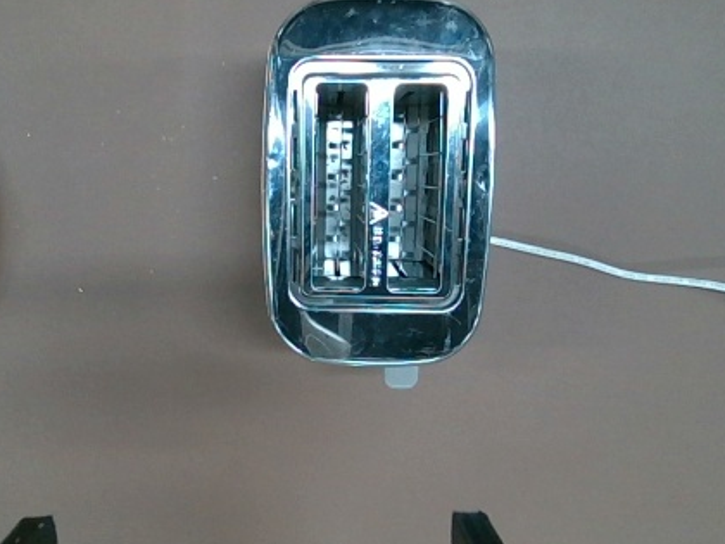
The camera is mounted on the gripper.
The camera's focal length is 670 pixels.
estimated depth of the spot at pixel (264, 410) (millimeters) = 662
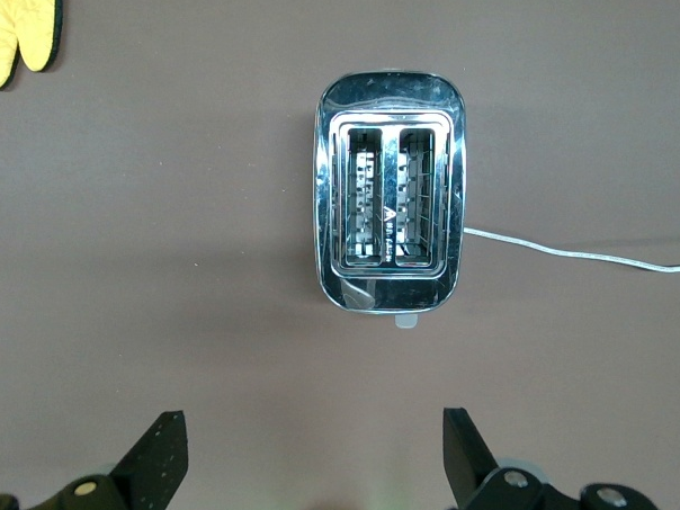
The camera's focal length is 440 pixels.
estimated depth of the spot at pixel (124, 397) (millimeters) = 697
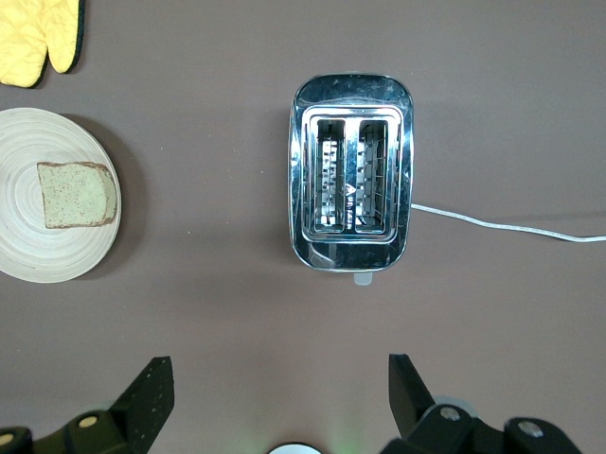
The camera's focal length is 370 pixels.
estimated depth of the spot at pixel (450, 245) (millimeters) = 646
